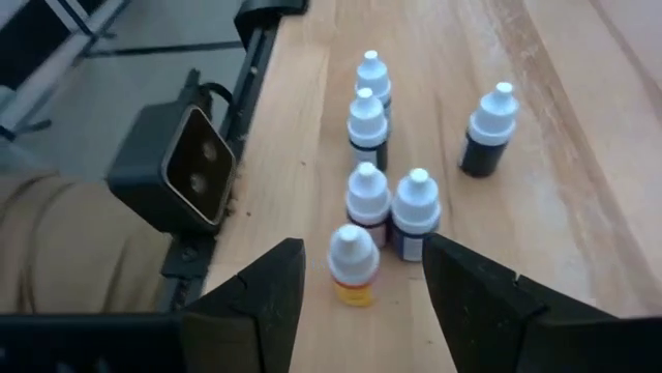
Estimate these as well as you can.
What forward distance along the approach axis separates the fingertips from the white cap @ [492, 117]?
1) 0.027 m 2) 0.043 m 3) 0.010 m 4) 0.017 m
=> 2)
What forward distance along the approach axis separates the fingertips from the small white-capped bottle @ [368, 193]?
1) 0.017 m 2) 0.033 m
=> 1)
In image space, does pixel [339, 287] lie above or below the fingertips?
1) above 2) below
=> 2)
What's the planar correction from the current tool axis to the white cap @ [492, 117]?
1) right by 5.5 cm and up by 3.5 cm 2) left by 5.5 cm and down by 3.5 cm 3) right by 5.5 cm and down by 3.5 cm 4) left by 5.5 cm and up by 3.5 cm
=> 1)
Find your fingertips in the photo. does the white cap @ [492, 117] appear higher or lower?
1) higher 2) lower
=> 1)
